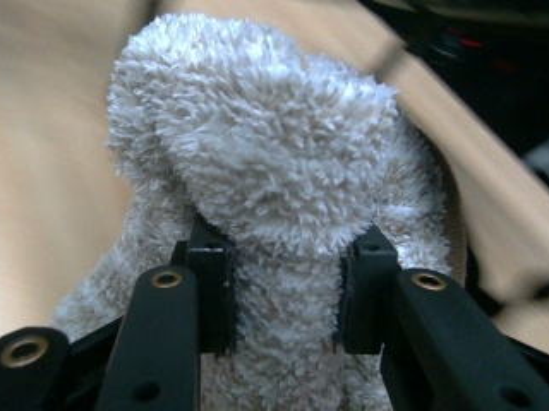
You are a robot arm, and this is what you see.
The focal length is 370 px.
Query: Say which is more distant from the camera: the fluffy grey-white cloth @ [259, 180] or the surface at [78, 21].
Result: That would be the surface at [78, 21].
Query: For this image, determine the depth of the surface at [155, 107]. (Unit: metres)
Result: 0.090 metres or so.
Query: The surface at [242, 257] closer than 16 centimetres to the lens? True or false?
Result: True
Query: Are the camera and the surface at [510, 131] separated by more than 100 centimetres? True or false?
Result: True
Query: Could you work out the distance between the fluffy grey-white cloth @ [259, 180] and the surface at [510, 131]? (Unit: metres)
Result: 1.839 metres or so.
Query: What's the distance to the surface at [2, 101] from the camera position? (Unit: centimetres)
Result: The camera is 20.2 centimetres from the surface at [2, 101].
